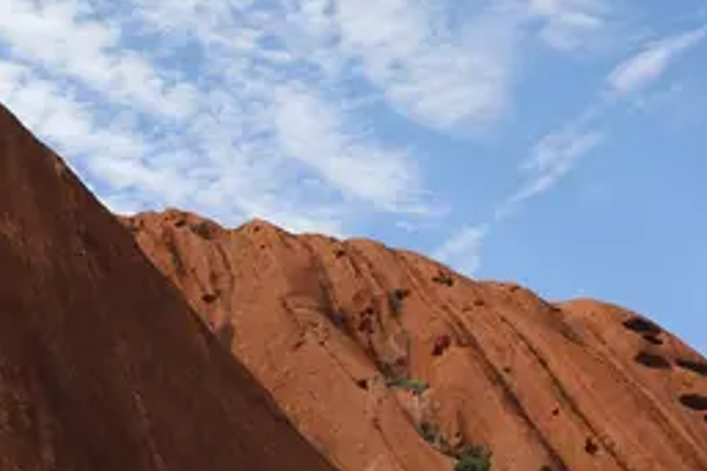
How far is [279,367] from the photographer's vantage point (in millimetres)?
48548

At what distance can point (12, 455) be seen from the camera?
21.2 meters

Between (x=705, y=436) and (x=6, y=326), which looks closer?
(x=6, y=326)

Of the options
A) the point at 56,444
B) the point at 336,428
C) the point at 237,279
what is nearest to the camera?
the point at 56,444

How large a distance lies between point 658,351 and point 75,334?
3748 cm

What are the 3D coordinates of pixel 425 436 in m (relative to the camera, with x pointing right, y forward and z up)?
(2.38, 47.62, -6.68)

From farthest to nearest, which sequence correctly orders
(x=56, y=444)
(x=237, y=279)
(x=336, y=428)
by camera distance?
(x=237, y=279) → (x=336, y=428) → (x=56, y=444)

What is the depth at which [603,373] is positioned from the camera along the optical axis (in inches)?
2139

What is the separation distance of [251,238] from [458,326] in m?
9.09

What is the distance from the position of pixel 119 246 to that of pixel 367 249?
88.2 feet

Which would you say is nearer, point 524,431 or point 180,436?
point 180,436

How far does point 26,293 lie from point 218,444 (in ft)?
20.5

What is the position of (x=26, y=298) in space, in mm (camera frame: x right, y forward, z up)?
(-5728, 25223, -1112)

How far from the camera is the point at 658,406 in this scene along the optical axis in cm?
5352

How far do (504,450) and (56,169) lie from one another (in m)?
21.8

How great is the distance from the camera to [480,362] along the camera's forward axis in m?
51.6

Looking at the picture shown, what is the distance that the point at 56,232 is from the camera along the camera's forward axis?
28988mm

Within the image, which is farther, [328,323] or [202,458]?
[328,323]

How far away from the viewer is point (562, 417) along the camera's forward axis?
50.9m

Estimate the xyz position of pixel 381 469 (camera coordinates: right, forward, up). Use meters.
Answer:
(0.85, 43.94, -7.18)

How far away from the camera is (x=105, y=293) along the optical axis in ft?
96.5

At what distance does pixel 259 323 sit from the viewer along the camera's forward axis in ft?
165

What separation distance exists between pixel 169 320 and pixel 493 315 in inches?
1010
